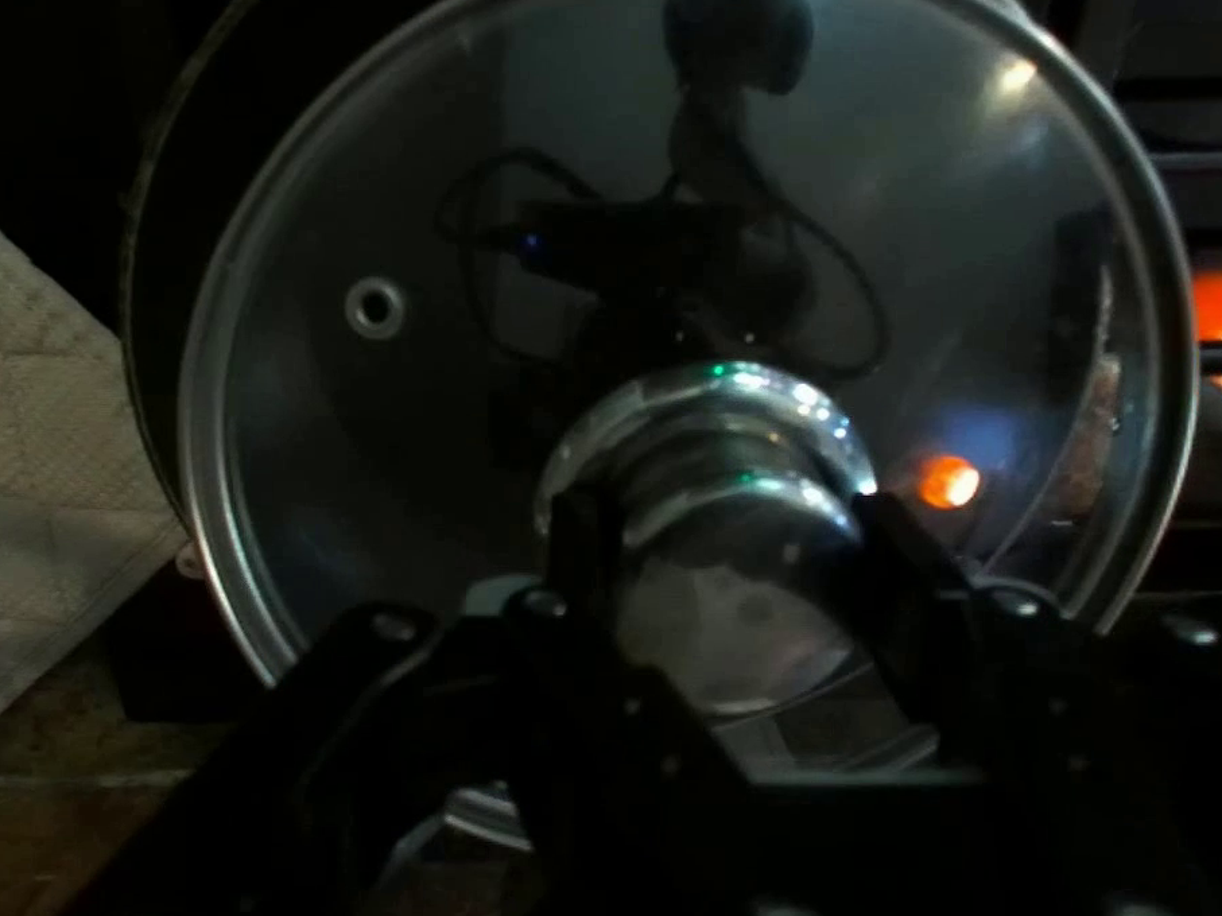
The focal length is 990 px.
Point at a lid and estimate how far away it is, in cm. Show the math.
Position in the image: (659, 167)
Edges: (190, 338), (1182, 266)
Size in the image = √((1182 − 190)² + (338 − 266)²) = 995 px
Actual size ≈ 17.8 cm
Distance = focal length × actual size ÷ size in the image = 990 × 17.8 ÷ 995 = 17.7 cm
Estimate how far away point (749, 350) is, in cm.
18.5
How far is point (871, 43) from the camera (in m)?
0.16
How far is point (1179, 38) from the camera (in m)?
0.25
